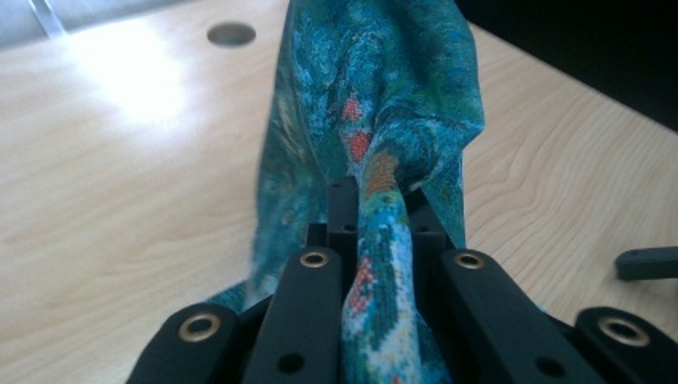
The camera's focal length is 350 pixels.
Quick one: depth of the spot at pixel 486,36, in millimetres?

The camera is 401 mm from the spot at pixel 486,36.

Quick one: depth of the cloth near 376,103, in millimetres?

The camera is 113 mm from the cloth near 376,103.

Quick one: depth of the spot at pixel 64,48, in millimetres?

The camera is 317 mm from the spot at pixel 64,48.

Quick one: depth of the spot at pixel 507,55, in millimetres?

The camera is 380 mm from the spot at pixel 507,55.

